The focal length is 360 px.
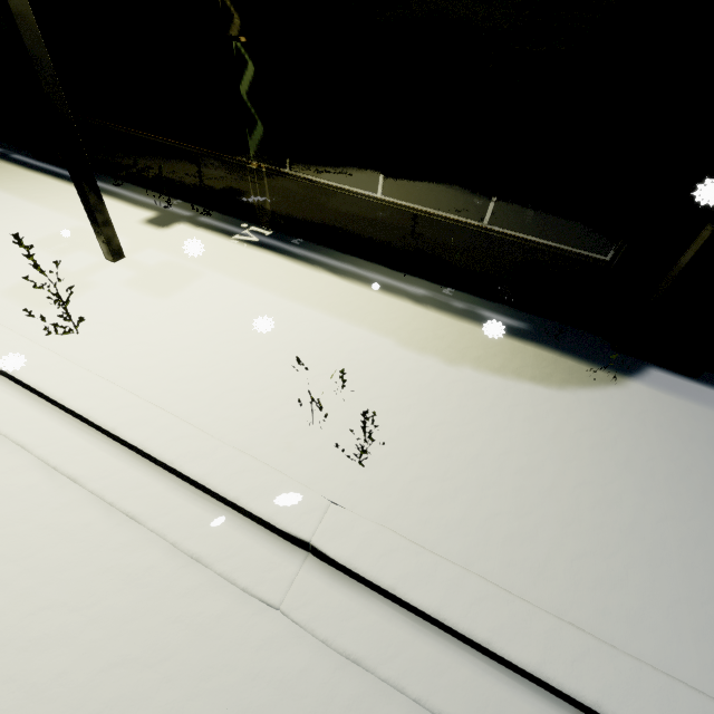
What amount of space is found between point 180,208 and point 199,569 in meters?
5.91

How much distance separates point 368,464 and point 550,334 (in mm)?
3148

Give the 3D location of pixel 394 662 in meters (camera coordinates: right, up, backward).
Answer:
(0.24, -1.94, -2.27)

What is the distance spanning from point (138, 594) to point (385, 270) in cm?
459

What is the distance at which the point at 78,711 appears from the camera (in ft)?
6.69

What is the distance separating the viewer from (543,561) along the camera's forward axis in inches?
103

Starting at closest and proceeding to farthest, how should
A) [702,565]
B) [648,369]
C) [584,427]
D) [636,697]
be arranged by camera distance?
[636,697] < [702,565] < [584,427] < [648,369]

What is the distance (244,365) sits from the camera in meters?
3.72

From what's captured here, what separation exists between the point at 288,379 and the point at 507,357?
2557mm

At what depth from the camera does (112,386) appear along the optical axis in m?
3.32

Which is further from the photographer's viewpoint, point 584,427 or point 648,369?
point 648,369

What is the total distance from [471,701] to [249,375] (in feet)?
9.82

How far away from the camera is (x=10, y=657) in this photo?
217 centimetres

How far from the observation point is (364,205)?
16.6 feet

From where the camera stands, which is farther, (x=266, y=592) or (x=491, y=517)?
(x=491, y=517)

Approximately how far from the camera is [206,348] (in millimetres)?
3838

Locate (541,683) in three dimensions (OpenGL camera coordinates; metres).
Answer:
(1.14, -2.01, -2.20)

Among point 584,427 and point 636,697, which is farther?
point 584,427

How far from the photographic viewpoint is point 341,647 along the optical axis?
2.29m

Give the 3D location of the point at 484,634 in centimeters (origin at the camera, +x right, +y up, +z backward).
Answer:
(80, -174, -224)

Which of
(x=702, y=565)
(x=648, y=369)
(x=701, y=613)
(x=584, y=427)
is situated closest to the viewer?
(x=701, y=613)

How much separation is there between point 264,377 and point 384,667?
2.48m

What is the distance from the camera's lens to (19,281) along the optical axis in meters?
4.37
